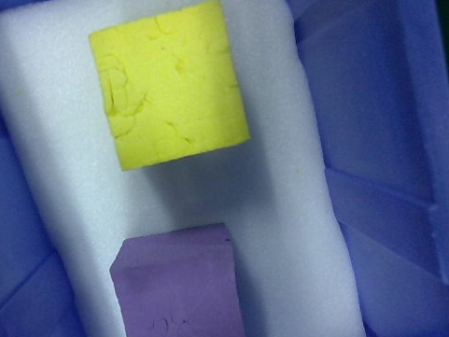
Question: Is the yellow block at x=173, y=102 small enough across to fit a 30 millimetres opening? Write 1 for yes and 0 for no.
Answer: 0

Question: Let me know the depth of the yellow block at x=173, y=102.
Answer: The yellow block at x=173, y=102 sits about 198 millimetres away.

